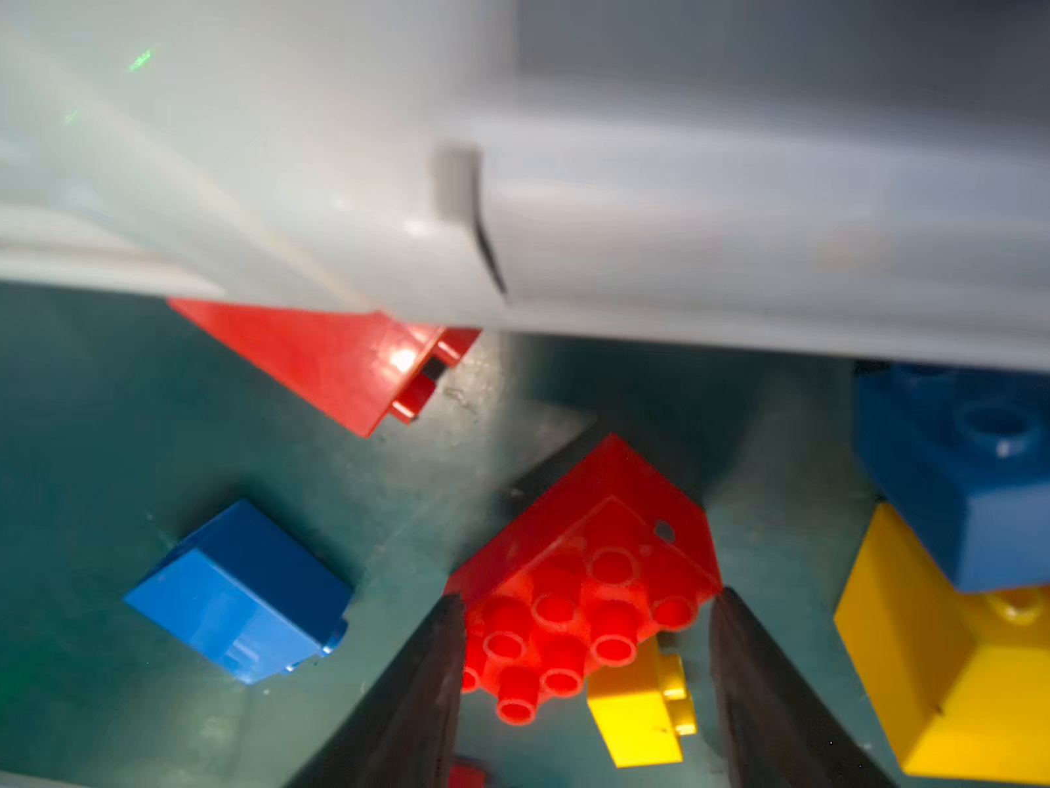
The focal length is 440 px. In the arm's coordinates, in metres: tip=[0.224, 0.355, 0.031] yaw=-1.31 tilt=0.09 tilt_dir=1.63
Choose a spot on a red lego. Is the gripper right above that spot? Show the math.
Red lego: at (599, 570)
Where the gripper would land: (571, 625)
Offset right in the image ≈ 0.006 m
Offset up in the image ≈ 0.016 m
Image right, in the arm's axes = (cos(yaw), sin(yaw)) = (cos(-1.31), sin(-1.31)) = (0.258, -0.966)
Image up, in the arm's axes = (-sin(yaw), cos(yaw)) = (0.966, 0.258)
Move = offset right * image right + offset up * image up = 0.006 * (0.258, -0.966) + 0.016 * (0.966, 0.258) = (0.017, -0.002) m
New position = tip + move = (0.224, 0.355) + (0.017, -0.002) = (0.241, 0.353) m
Length of the move = sqrt(0.017^2 + (-0.002)^2) = 0.017 m
Lined up (within 0.02 m)? 0.017 < 0.02, so yes
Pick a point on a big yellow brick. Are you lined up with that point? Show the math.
Big yellow brick: at (1006, 682)
Where the gripper would land: (571, 625)
Offset right in the image ≈ 0.077 m
Offset up in the image ≈ 0.007 m (measured parallel to the ground, though from here the point appears below the landing spot)
Image right, in the arm's axes = (cos(yaw), sin(yaw)) = (cos(-1.31), sin(-1.31)) = (0.258, -0.966)
Image up, in the arm's axes = (-sin(yaw), cos(yaw)) = (0.966, 0.258)
Move = offset right * image right + offset up * image up = 0.077 * (0.258, -0.966) + 0.007 * (0.966, 0.258) = (0.027, -0.073) m
New position = tip + move = (0.224, 0.355) + (0.027, -0.073) = (0.251, 0.282) m
Length of the move = sqrt(0.027^2 + (-0.073)^2) = 0.078 m
Lined up (within 0.02 m)? 0.078 >= 0.02, so no
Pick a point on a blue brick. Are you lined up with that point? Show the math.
Blue brick: at (241, 595)
Where the gripper would land: (571, 625)
Offset right in the image ≈ -0.077 m
Offset up in the image ≈ -0.003 m
Image right, in the arm's axes = (cos(yaw), sin(yaw)) = (cos(-1.31), sin(-1.31)) = (0.258, -0.966)
Image up, in the arm's axes = (-sin(yaw), cos(yaw)) = (0.966, 0.258)
Move = offset right * image right + offset up * image up = -0.077 * (0.258, -0.966) + (-0.003) * (0.966, 0.258) = (-0.023, 0.074) m
New position = tip + move = (0.224, 0.355) + (-0.023, 0.074) = (0.201, 0.429) m
Length of the move = sqrt((-0.023)^2 + 0.074^2) = 0.077 m
Lined up (within 0.02 m)? 0.077 >= 0.02, so no
